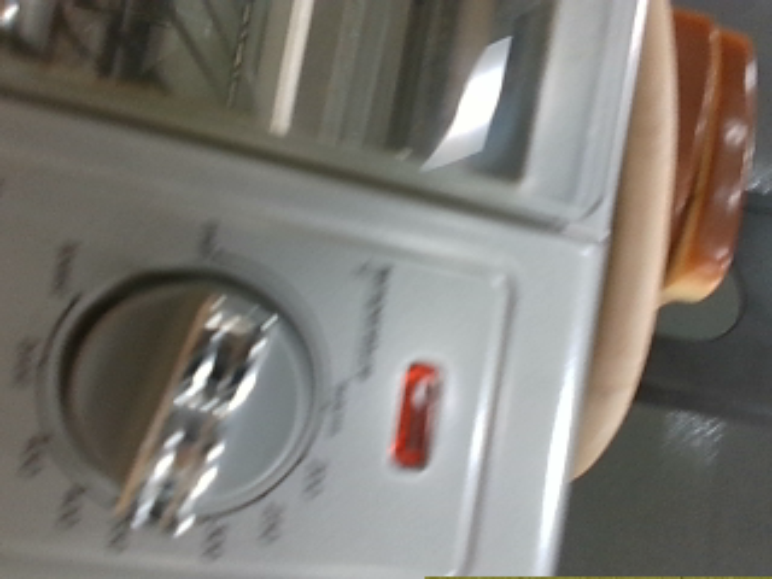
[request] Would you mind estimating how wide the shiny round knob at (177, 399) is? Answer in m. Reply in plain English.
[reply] To fit around the shiny round knob at (177, 399), the fingers should spread 0.039 metres.
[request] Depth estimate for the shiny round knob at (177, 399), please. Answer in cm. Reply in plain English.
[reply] The camera is separated from the shiny round knob at (177, 399) by 9.7 centimetres.
